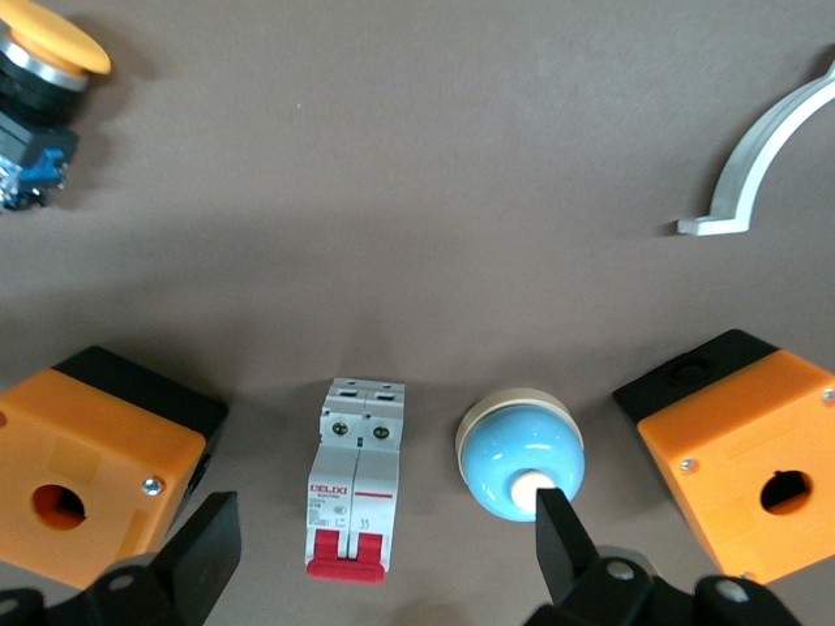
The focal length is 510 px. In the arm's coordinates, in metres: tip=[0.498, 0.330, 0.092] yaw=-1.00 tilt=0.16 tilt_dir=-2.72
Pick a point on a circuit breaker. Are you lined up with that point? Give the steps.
Circuit breaker: pixel (355, 475)
Going straight down, the gripper lands at: (397, 417)
Offset right in the image: about -0.016 m
Offset up in the image: about -0.015 m
Image right, in the arm's axes = (cos(yaw), sin(yaw)) = (cos(-1.00), sin(-1.00)) = (0.540, -0.841)
Image up, in the arm's axes = (-sin(yaw), cos(yaw)) = (0.841, 0.540)
Move = offset right * image right + offset up * image up = -0.016 * (0.540, -0.841) + (-0.015) * (0.841, 0.540) = (-0.021, 0.005) m
Goal = tip + move = (0.498, 0.330) + (-0.021, 0.005) = (0.477, 0.335) m
Length of the move = sqrt((-0.021)^2 + 0.005^2) = 0.022 m
Lined up (within 0.02 m)? 0.022 >= 0.02, so no
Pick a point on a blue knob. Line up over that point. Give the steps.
Blue knob: pixel (521, 457)
Going straight down, the gripper lands at: (397, 417)
Offset right in the image: about 0.055 m
Offset up in the image: about -0.021 m
Image right, in the arm's axes = (cos(yaw), sin(yaw)) = (cos(-1.00), sin(-1.00)) = (0.540, -0.841)
Image up, in the arm's axes = (-sin(yaw), cos(yaw)) = (0.841, 0.540)
Move = offset right * image right + offset up * image up = 0.055 * (0.540, -0.841) + (-0.021) * (0.841, 0.540) = (0.012, -0.058) m
Goal = tip + move = (0.498, 0.330) + (0.012, -0.058) = (0.510, 0.272) m
Length of the move = sqrt(0.012^2 + (-0.058)^2) = 0.059 m
Lined up before the move (within 0.02 m)? 0.059 >= 0.02, so no
